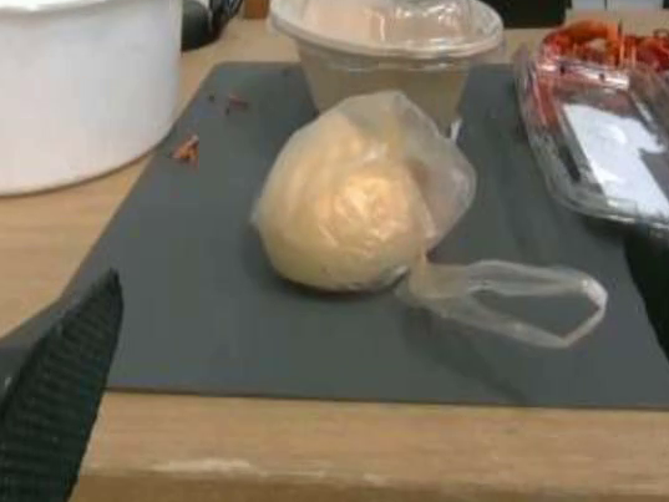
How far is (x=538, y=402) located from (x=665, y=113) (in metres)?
0.243

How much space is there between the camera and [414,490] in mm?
204

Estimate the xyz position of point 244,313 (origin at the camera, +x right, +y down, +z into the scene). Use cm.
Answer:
(-4.0, 2.1, 27.3)

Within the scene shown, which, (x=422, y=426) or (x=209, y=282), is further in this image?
(x=209, y=282)

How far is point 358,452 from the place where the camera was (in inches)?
8.38

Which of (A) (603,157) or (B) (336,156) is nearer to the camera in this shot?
(B) (336,156)

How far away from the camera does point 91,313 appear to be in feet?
0.332

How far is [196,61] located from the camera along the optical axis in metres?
0.599

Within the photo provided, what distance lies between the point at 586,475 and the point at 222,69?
450mm

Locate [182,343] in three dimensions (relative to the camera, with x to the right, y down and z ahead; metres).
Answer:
(-0.065, 0.029, 0.257)

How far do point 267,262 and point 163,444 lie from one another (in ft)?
0.335

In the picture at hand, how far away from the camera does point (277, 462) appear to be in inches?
8.28

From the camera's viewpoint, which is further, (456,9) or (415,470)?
(456,9)

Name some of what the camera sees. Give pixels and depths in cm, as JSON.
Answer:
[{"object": "dark grey mat", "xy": [207, 309], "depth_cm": 27.6}]

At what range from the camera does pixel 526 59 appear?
0.434 meters

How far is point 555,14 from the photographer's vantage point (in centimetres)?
69.4

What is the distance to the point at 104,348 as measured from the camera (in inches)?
4.21

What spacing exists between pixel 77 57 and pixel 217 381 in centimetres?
18.7
